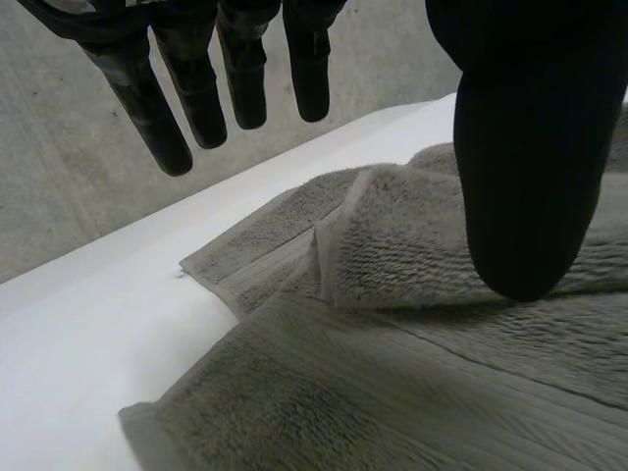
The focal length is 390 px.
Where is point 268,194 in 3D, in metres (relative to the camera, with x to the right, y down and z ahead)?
(-0.058, -0.055, 0.483)

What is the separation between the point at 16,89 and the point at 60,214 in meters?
0.162

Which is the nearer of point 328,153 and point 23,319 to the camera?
point 23,319

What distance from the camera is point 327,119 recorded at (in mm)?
797

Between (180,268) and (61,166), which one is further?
(61,166)

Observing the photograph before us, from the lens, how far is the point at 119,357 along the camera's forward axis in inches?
9.36

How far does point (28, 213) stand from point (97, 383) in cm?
39.6

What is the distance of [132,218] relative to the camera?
23.02 inches

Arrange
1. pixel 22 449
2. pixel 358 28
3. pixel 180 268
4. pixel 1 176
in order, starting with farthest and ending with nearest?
pixel 358 28 > pixel 1 176 > pixel 180 268 > pixel 22 449

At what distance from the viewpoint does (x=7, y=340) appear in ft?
1.033

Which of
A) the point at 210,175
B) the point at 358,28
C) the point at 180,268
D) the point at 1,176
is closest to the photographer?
the point at 180,268

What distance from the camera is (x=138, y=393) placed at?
199mm

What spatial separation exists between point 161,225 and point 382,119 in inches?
17.99

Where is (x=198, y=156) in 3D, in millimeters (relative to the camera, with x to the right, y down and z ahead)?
(-192, -136, 636)

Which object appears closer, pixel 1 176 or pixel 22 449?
pixel 22 449

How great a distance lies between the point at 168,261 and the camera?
36.9cm

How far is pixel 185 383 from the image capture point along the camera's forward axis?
0.188m

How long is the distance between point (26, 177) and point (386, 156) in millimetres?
464

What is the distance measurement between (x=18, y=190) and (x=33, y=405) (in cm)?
38.5

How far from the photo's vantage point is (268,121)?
71.0 cm

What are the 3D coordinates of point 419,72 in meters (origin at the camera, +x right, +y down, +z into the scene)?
(0.263, -0.421, 0.967)

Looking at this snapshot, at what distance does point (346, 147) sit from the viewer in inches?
23.66

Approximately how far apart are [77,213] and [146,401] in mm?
446
